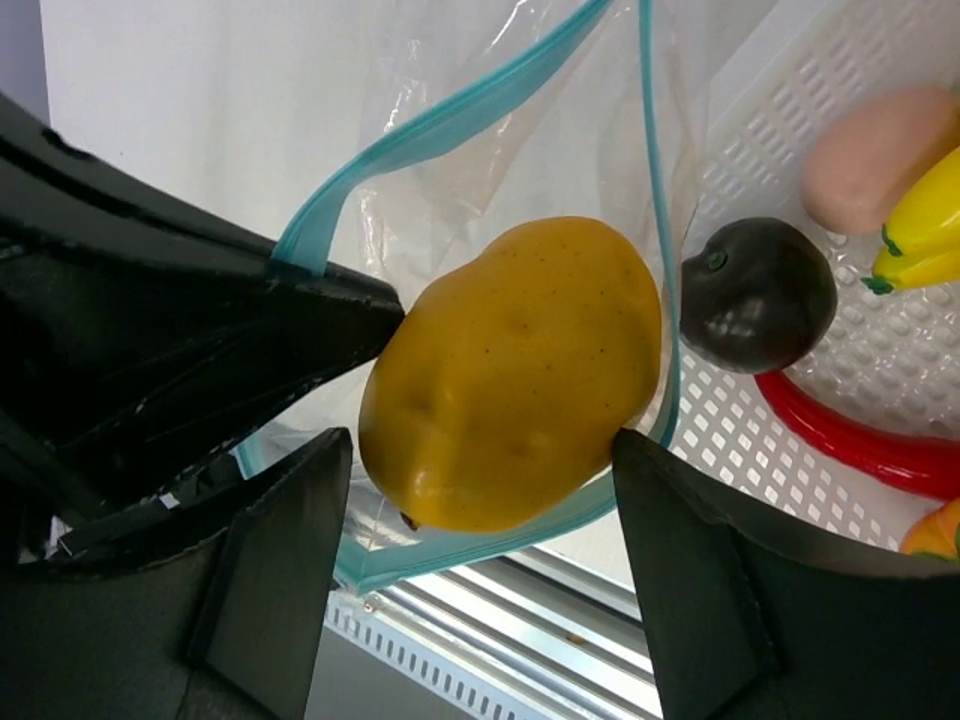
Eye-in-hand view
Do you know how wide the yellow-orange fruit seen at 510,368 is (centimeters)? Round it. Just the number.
8

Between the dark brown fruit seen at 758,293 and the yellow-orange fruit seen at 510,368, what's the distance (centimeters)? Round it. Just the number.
14

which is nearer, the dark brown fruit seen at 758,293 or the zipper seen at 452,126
zipper

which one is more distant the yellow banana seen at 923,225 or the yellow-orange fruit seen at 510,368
yellow banana

